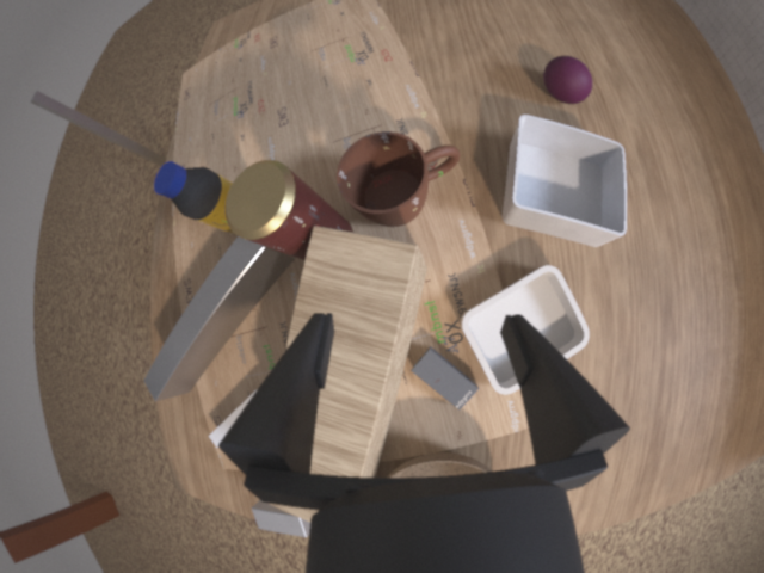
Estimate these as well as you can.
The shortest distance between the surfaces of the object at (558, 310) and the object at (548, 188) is 1.4 in.
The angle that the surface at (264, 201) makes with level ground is 0°.
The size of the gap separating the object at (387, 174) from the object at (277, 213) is 0.5 in.
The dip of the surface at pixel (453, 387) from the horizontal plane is 0°.
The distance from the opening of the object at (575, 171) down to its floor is 1.9 in.
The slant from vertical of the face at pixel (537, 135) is 0°.
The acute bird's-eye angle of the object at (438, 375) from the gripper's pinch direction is 38°.
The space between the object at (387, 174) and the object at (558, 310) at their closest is 3.7 in.
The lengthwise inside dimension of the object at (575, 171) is 4.0 in.
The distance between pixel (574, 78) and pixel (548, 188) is 4.9 in.
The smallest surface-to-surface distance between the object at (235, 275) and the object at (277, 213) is 0.6 in.
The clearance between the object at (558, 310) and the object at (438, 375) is 0.4 in.
